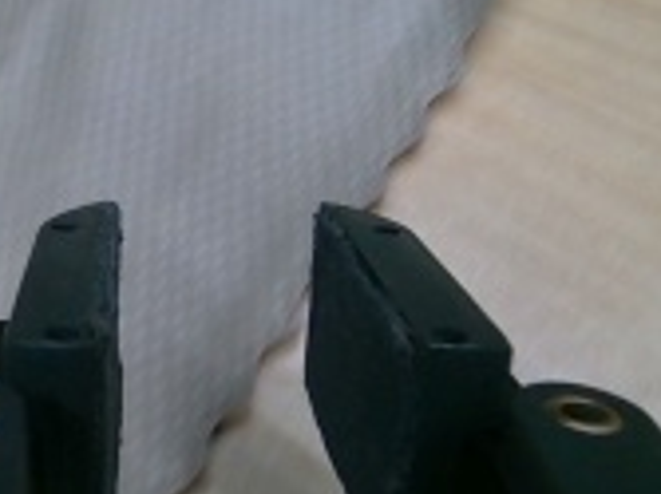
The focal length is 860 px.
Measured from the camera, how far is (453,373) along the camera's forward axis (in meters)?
0.08

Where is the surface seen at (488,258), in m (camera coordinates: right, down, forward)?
(0.024, 0.002, 0.146)

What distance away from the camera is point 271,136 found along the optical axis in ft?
0.51

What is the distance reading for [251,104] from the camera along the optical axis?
0.16 meters

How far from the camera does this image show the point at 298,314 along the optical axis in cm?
13.9

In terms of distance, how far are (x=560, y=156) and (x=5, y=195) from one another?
0.10 metres

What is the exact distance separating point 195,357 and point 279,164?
3.9 cm

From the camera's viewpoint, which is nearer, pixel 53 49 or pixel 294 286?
pixel 294 286

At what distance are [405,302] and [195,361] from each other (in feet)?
0.20

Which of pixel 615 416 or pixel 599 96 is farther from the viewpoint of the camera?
pixel 599 96

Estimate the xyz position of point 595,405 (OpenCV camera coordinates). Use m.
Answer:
(0.022, 0.013, 0.079)

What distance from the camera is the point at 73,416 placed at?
0.237 ft

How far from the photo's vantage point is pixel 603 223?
0.495ft

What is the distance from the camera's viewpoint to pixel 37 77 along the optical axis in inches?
6.36

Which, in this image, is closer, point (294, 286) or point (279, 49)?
point (294, 286)

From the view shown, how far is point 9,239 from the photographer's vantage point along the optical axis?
0.14 meters

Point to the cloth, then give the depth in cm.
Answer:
(1, 152), 15.2 cm

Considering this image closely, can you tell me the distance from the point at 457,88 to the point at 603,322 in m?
0.05
